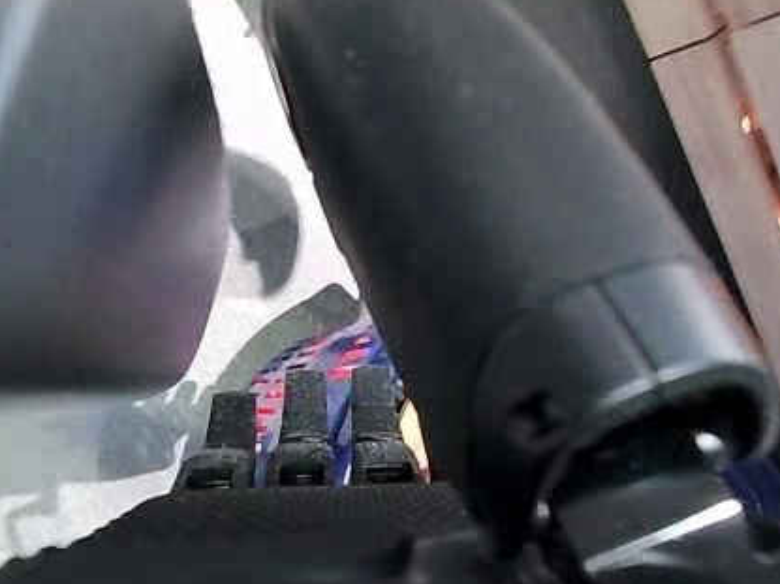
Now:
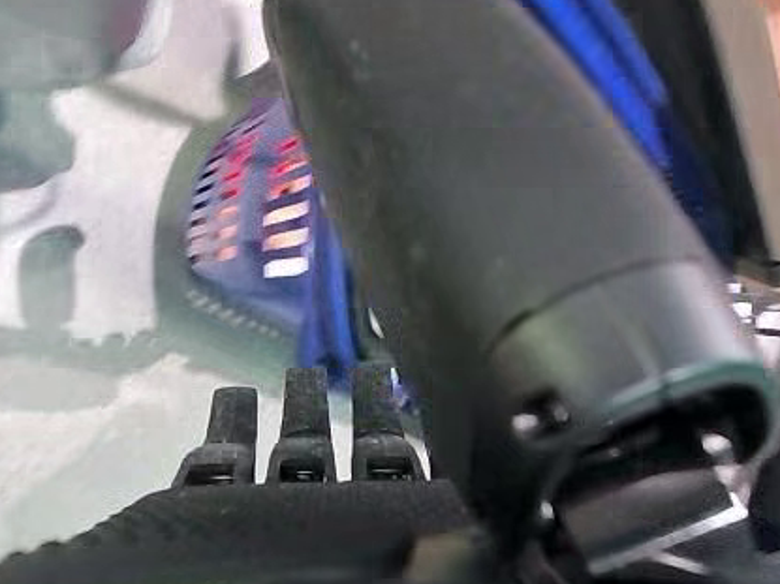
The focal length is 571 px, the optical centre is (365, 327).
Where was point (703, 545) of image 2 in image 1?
on the gripper
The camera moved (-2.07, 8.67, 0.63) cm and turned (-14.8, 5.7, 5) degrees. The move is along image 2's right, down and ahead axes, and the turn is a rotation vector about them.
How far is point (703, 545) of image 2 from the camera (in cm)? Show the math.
Match in image 1: it moves with the camera, so can't triangulate
Depth ≈ 5.5 cm
